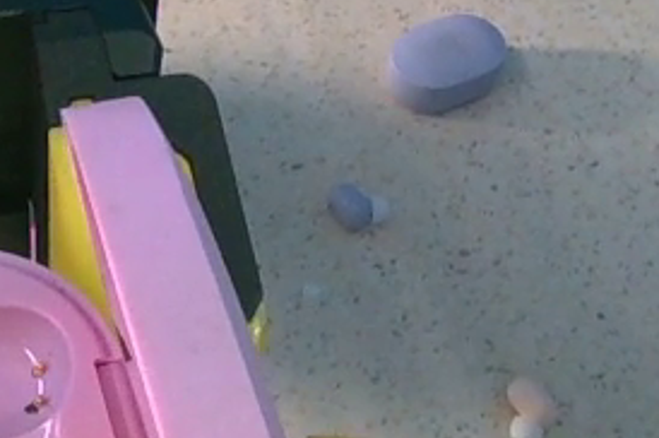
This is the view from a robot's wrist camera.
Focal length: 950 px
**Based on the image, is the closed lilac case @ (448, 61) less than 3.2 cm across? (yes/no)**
No

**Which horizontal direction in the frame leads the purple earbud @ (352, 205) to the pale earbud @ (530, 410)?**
Right

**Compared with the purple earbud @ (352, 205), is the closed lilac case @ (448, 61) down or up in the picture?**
Up

